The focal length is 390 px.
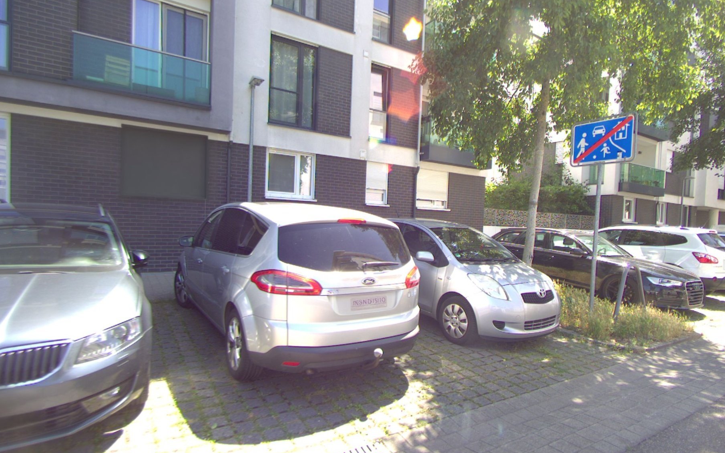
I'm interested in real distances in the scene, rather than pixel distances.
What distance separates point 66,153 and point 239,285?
7.04m

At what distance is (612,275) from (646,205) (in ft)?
57.3

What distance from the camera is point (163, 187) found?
9.08 meters

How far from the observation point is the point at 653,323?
5.59 metres

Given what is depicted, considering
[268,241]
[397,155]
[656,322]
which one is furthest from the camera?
[397,155]

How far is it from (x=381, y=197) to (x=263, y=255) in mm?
9186

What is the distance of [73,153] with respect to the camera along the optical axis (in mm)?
8199

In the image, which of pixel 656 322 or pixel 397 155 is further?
pixel 397 155

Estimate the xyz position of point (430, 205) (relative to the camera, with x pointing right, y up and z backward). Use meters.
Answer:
(2.32, 0.69, -13.34)

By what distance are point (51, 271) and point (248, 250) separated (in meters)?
1.48

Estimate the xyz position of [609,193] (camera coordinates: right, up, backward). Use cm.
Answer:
(1215, 157, -1925)

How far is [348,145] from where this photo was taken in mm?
11468

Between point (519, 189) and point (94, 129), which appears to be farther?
point (519, 189)

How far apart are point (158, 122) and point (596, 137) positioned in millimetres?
8688

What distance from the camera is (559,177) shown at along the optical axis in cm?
2068

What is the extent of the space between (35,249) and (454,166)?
11.7m

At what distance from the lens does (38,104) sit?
7754mm

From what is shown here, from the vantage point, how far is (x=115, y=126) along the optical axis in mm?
8513

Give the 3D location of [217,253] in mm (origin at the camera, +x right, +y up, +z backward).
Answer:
(-1539, -273, -4198)

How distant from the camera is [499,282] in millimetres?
4844

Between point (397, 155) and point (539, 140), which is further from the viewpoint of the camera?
point (397, 155)

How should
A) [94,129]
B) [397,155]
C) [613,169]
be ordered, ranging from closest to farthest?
[94,129]
[397,155]
[613,169]

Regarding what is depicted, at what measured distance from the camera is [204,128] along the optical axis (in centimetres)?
930
